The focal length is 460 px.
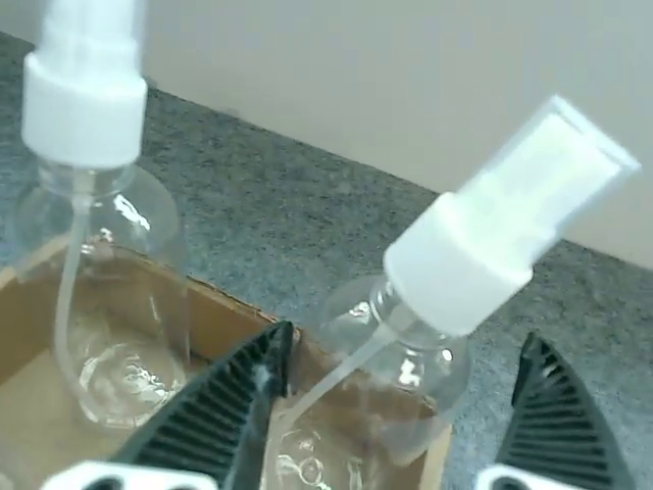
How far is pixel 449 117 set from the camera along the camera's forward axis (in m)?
0.28

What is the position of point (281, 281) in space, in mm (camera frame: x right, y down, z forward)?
(-28, 18, 227)

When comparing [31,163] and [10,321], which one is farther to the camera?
[31,163]

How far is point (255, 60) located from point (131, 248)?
21.6cm

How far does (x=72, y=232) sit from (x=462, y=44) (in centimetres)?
22.4

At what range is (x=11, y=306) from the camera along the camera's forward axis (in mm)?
152

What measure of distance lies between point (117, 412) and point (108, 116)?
0.12 m

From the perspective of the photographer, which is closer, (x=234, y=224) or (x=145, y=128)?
(x=234, y=224)

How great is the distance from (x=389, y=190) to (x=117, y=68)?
224 mm

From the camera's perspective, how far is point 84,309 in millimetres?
126

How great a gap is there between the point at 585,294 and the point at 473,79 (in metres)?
0.14

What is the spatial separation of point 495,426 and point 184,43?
0.29m

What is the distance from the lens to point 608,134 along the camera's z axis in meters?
0.26

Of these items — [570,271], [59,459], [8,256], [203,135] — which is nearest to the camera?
[59,459]

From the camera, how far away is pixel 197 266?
0.22 metres

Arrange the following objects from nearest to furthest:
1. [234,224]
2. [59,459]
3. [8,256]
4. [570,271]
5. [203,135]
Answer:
[59,459] < [8,256] < [234,224] < [570,271] < [203,135]

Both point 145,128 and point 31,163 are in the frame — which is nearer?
point 31,163

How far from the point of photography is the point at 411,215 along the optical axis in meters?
0.28

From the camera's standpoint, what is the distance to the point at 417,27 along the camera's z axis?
256 millimetres

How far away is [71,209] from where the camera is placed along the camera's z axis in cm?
10.8

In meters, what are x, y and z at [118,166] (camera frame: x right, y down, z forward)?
(-0.048, -0.017, 0.100)

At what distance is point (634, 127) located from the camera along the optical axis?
0.829 feet

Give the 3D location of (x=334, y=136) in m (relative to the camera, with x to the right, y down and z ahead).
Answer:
(-0.003, -0.074, 0.311)
